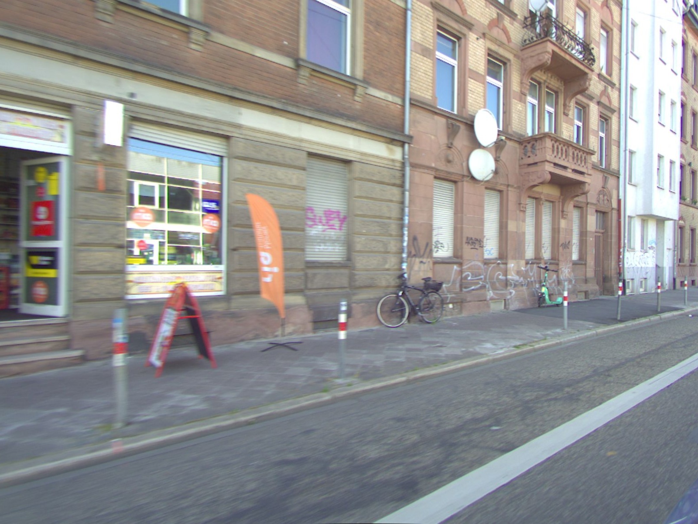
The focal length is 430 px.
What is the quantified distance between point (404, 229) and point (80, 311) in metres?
6.07

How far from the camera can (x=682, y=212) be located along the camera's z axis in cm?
2030

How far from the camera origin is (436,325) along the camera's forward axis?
30.5ft

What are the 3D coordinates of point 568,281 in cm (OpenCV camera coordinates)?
(749, 64, 1442)

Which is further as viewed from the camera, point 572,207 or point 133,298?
point 572,207

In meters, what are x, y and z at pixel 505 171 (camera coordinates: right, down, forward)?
(4.51, -2.50, 12.22)

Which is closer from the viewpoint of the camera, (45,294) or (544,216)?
(45,294)

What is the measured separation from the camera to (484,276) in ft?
38.0

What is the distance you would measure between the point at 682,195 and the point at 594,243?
8.47 m

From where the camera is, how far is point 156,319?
244 inches

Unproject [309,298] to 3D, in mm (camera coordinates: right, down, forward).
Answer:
(-735, 641, 8126)

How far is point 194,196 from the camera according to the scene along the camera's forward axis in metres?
7.14

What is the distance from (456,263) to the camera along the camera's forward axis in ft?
35.7

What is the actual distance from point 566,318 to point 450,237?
337 centimetres

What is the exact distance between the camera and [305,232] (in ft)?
26.4

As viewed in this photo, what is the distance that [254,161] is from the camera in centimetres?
743

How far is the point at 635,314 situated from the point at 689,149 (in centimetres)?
1756

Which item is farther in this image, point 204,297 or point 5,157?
point 5,157

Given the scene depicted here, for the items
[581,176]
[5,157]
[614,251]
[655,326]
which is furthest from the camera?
[614,251]

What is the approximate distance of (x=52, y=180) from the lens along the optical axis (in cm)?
627

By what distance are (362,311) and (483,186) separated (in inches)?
205

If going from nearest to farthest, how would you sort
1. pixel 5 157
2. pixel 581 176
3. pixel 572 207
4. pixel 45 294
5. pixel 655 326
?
pixel 45 294
pixel 5 157
pixel 655 326
pixel 581 176
pixel 572 207

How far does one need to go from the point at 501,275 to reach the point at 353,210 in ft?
18.5
